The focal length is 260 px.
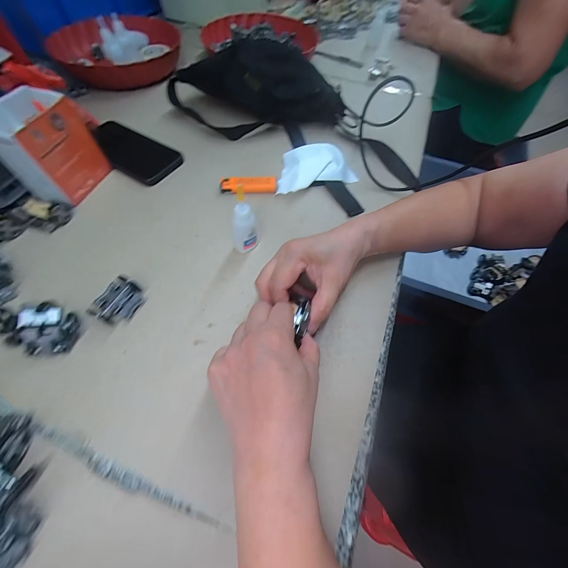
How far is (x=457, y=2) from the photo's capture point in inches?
26.01

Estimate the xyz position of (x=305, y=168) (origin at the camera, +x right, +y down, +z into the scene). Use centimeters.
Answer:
(3.2, -16.9, 37.7)

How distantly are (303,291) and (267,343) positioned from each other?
11.6 centimetres

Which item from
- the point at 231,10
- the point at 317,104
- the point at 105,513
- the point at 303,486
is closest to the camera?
the point at 303,486

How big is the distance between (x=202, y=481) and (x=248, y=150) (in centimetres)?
45.3

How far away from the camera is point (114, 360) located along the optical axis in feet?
0.822

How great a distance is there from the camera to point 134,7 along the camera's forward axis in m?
0.650

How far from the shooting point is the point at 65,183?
0.325m

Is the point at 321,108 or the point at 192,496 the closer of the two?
the point at 192,496

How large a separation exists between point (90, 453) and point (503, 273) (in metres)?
0.764

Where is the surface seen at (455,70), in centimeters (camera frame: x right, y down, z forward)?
(39.7, -49.4, 59.6)

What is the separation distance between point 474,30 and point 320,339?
78.4 cm

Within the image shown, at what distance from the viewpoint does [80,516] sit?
7.63 inches

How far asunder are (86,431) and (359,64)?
0.808 meters

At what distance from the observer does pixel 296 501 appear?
0.148m

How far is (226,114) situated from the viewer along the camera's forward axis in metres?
0.449

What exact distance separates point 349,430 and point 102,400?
22.5 centimetres

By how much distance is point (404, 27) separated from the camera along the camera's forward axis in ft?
2.120

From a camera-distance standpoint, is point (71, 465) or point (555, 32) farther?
point (555, 32)

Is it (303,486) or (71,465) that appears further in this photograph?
(71,465)

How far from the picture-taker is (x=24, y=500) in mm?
195

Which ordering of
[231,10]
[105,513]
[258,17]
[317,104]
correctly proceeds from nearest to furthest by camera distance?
[105,513]
[317,104]
[258,17]
[231,10]

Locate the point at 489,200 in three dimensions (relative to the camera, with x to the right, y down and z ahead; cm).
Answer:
(22.3, -9.0, 27.9)
